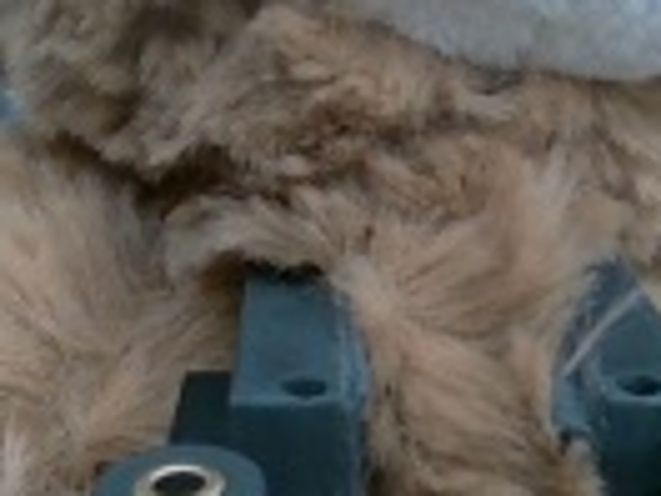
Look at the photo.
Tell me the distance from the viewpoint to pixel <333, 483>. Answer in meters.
approx. 0.083 meters
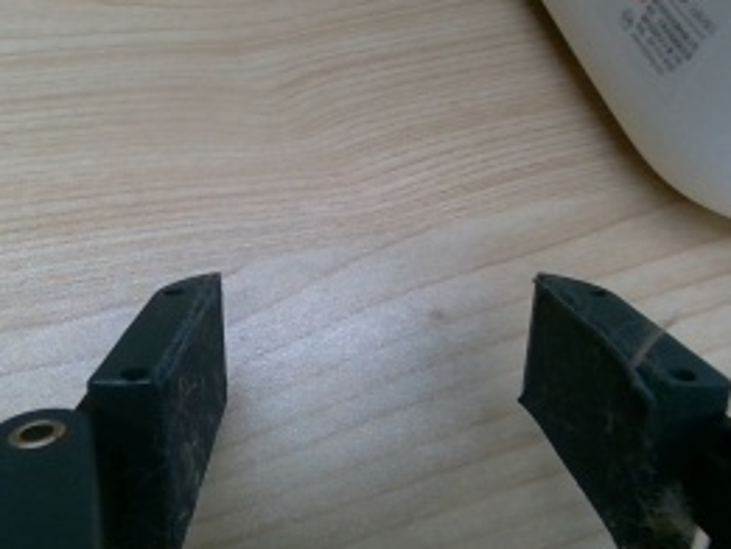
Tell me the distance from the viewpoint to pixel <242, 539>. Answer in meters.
approx. 0.098 meters
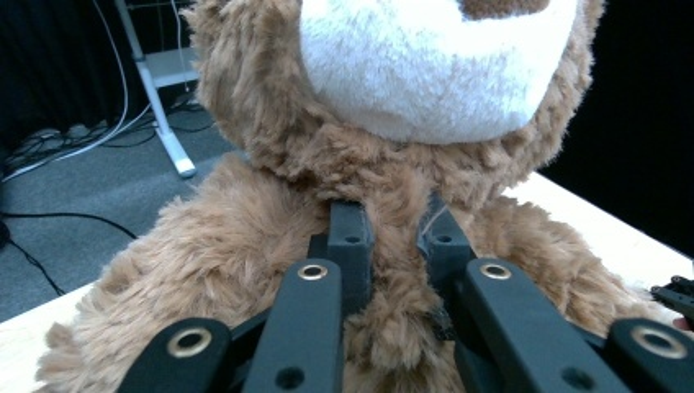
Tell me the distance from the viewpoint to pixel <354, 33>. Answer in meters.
approx. 0.088 meters
